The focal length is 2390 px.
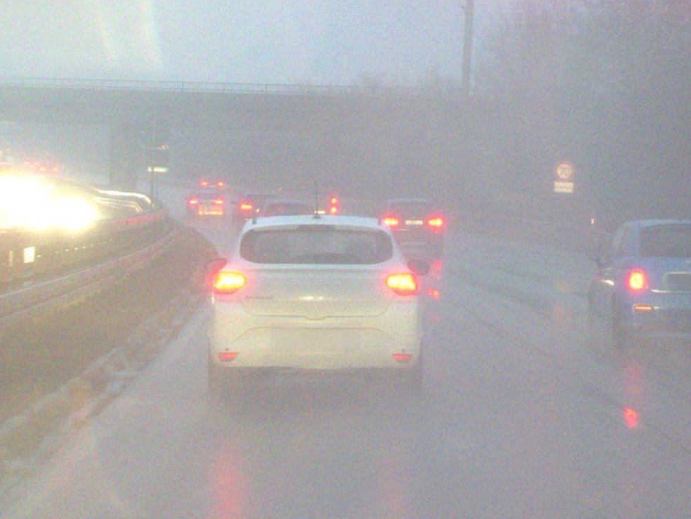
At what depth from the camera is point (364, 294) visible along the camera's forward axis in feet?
58.8

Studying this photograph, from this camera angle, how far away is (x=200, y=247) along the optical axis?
17.8m

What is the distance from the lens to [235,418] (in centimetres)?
1775

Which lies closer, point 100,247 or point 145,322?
point 145,322

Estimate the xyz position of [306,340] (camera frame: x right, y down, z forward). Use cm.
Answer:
(-29, 60, 1787)

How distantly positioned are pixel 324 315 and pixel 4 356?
17.2ft

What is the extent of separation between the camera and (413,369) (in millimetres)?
17928

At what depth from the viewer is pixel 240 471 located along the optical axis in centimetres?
1797

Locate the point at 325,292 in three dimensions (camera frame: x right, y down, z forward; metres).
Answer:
(-0.15, 0.24, 17.91)

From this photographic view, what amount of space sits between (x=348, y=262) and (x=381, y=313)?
1.50 ft

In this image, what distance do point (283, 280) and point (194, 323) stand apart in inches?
29.1

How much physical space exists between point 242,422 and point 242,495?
547mm

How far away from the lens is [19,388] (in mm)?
18505

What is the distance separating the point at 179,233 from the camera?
58.6 ft

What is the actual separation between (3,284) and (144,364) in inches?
212

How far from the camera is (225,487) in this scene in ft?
58.1

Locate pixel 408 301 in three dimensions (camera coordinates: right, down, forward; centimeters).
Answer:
(47, 31, 1796)

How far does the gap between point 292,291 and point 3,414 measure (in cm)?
247

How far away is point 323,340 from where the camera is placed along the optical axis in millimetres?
17849

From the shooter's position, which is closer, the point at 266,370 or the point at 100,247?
the point at 266,370
